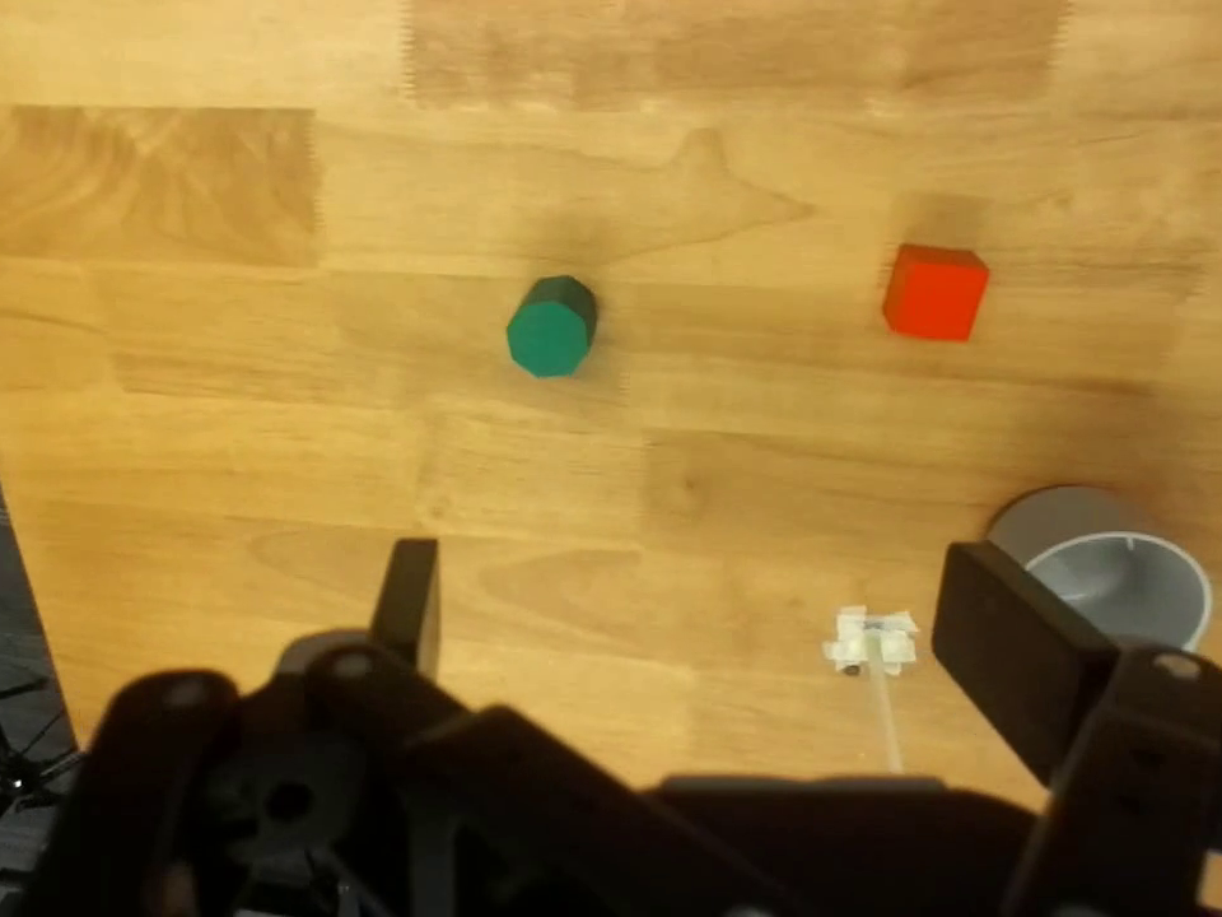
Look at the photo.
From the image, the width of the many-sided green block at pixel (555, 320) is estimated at 3.7 centimeters.
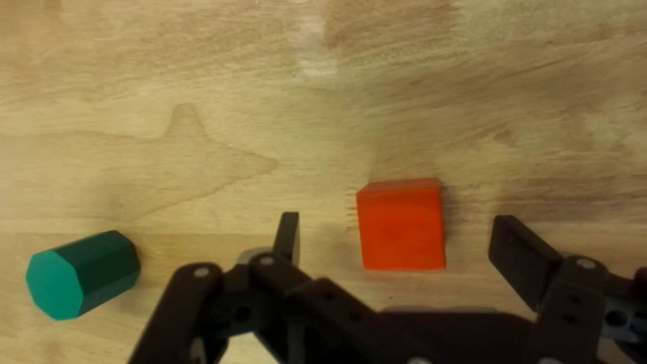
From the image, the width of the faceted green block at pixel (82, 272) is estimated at 3.7 centimeters.
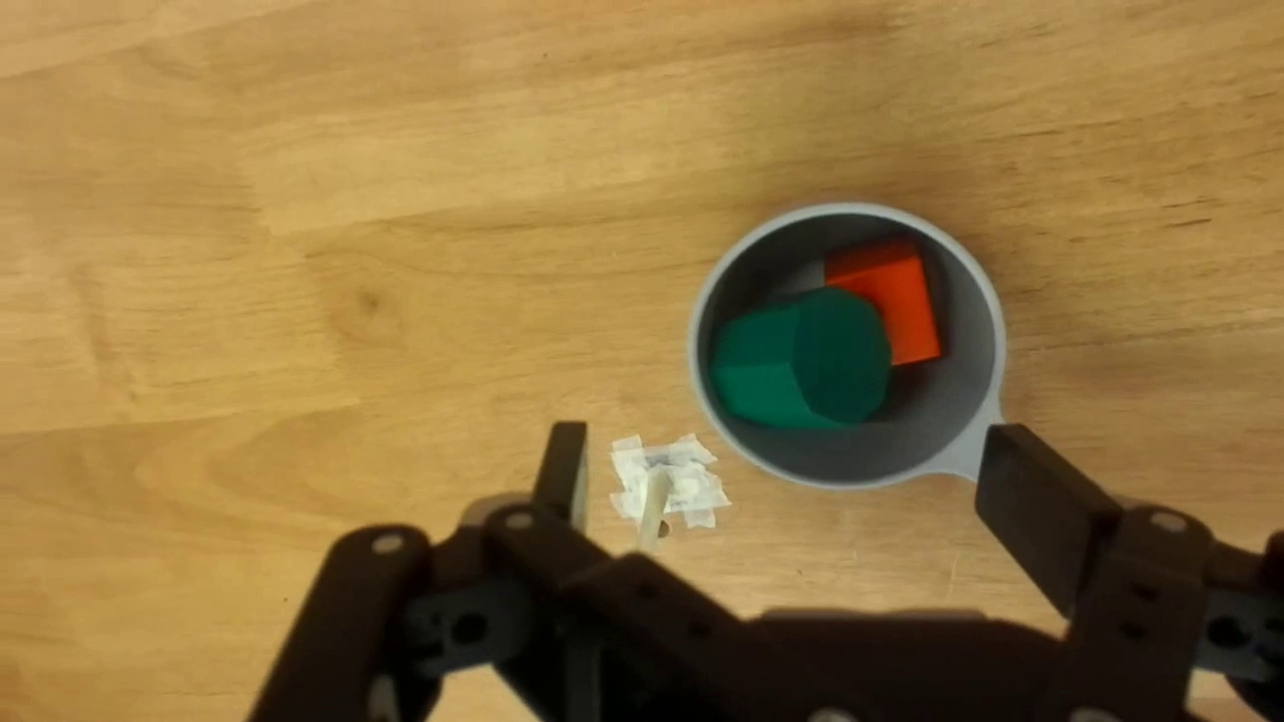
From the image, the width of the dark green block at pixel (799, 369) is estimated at 5.1 centimeters.
